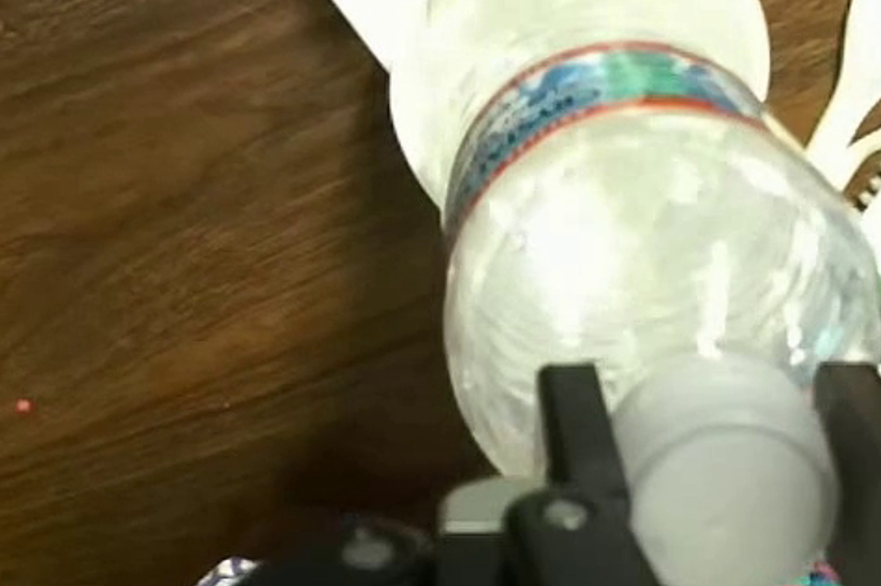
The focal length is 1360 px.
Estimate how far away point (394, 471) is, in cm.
50.7
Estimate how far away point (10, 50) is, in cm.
45.2
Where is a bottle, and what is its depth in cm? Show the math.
Pixel: (661, 254)
Opposite edges: (445, 316), (863, 239)
Size in pixels = sqrt((863 - 445)**2 + (316 - 239)**2) = 425 px
True size ~ 6.1 cm
Depth = focal length * true size / size in pixels = 1360 * 6.1 / 425 = 19.5 cm
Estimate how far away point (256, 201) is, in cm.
47.4
